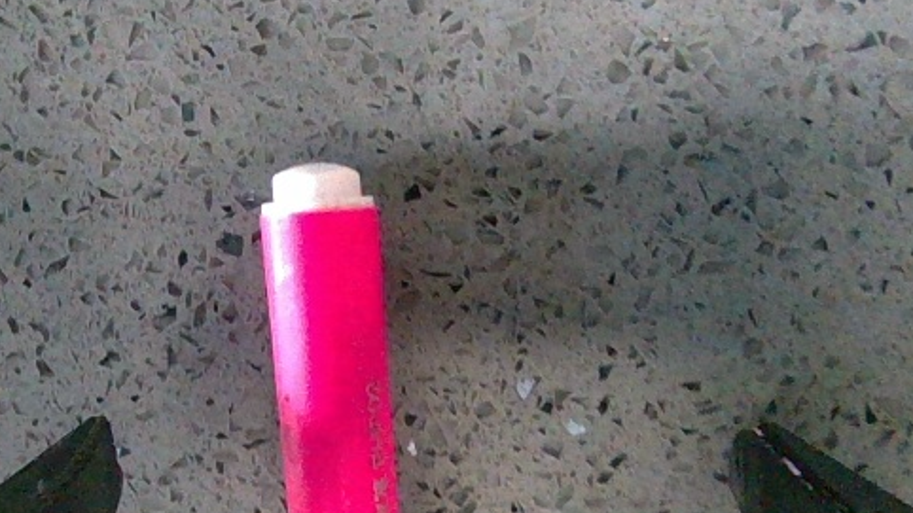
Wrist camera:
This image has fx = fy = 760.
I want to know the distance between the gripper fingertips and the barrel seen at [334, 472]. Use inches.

roughly 0.4 in

